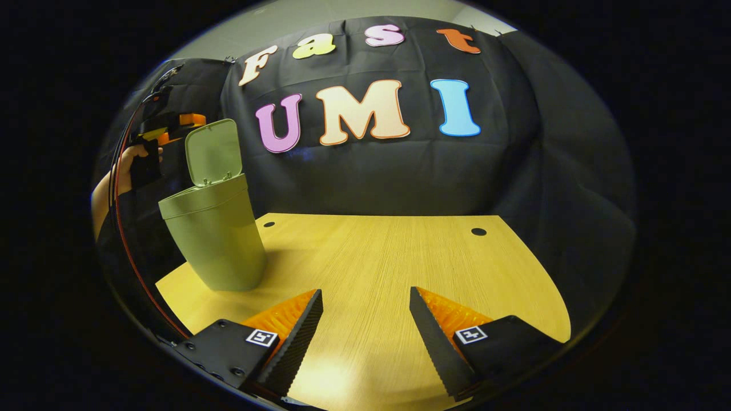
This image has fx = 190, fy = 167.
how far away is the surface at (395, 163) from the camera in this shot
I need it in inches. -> 24.4 inches.
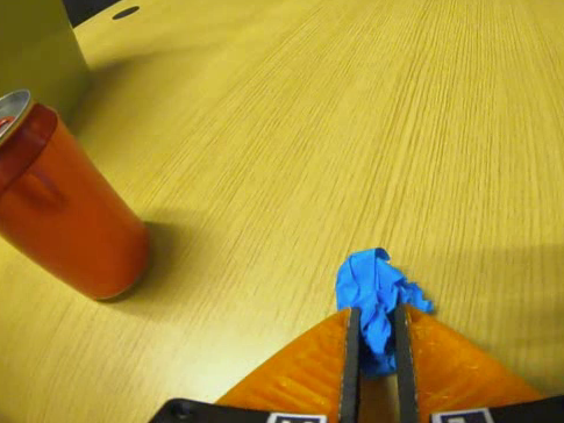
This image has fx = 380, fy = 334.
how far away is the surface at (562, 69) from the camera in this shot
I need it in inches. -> 9.0 inches.
